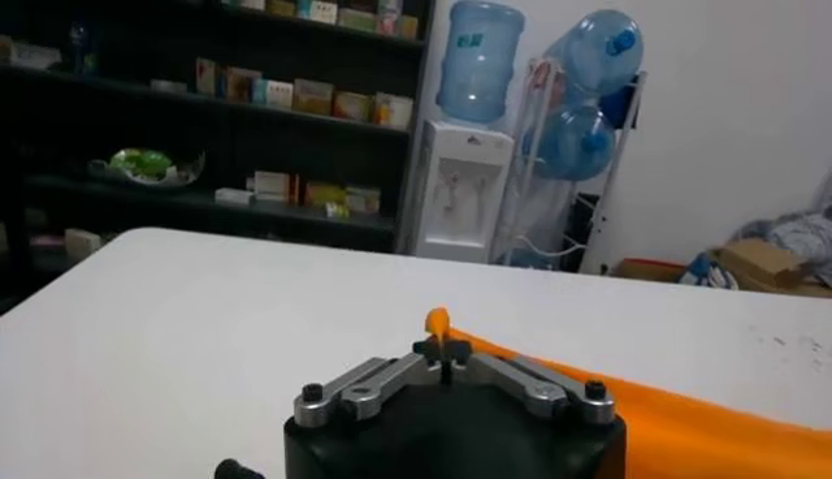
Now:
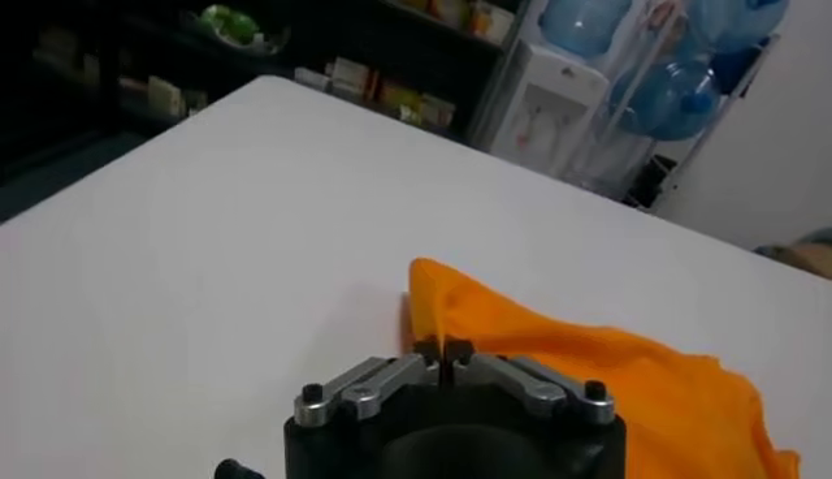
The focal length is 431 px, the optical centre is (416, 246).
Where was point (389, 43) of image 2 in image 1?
[303, 148]
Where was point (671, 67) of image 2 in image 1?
[565, 115]
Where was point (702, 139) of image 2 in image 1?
[612, 172]
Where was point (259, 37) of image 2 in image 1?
[171, 170]
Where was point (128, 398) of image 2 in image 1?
out of view
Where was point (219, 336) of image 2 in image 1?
out of view
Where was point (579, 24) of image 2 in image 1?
[472, 96]
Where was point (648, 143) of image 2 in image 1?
[568, 185]
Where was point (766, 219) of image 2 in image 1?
[696, 227]
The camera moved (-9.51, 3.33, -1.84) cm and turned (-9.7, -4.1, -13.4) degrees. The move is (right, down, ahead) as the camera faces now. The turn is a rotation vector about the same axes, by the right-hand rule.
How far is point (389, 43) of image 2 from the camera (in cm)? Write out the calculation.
Match in image 1: (303, 148)
Lens distortion: small
Corrected for the turn = (303, 148) rotated by (9.7, 4.1, 13.4) degrees = (365, 48)
Parallax in x = 365 - 389 = -24 px
Pixels from centre = 365 - 416 = -51 px
Depth = (focal length × move right - pixels from centre × move ahead) / parallax = (431 × (-9.51) - (-51) × (-1.84)) / (-24) = (-4098.81 - 93.84) / (-24) = -4192.65 / (-24) = 174.7 cm
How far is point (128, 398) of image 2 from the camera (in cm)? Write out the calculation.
Match in image 1: out of view, so can't triangulate
Depth ≈ 18.6 cm
